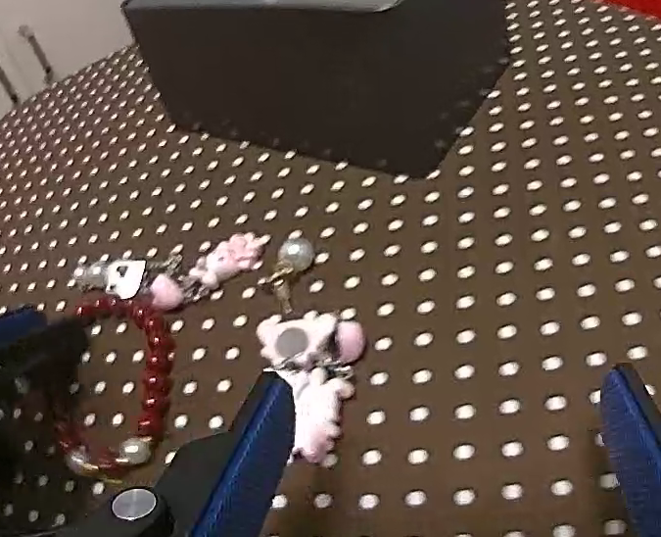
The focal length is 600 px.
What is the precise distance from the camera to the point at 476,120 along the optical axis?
0.23m

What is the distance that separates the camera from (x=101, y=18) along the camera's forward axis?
89.5 centimetres

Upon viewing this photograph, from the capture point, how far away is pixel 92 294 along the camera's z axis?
0.741 ft

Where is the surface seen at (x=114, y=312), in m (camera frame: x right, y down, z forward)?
(-0.079, 0.016, 0.212)

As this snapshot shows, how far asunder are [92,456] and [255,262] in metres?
0.09

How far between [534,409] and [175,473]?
0.10m

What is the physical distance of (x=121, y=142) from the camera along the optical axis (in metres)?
0.30

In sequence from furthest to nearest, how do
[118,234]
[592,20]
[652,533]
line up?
1. [592,20]
2. [118,234]
3. [652,533]

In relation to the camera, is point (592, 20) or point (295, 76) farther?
point (592, 20)

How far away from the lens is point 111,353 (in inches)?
8.03

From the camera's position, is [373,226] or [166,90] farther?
[166,90]

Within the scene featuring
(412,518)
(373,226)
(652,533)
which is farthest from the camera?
(373,226)

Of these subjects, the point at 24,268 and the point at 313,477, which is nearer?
the point at 313,477

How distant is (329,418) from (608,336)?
3.17 inches

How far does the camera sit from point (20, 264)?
0.25m

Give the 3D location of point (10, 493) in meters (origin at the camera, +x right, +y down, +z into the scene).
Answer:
(-0.111, 0.075, 0.174)

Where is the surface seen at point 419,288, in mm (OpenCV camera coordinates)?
(27, 6, 186)

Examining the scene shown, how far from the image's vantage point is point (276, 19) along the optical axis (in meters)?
0.20

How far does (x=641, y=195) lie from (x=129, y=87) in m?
0.29

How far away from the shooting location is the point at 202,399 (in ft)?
0.59

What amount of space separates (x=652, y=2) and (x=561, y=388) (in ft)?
3.86

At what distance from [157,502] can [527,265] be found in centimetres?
13.7

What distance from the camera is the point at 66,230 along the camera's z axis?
25.9cm
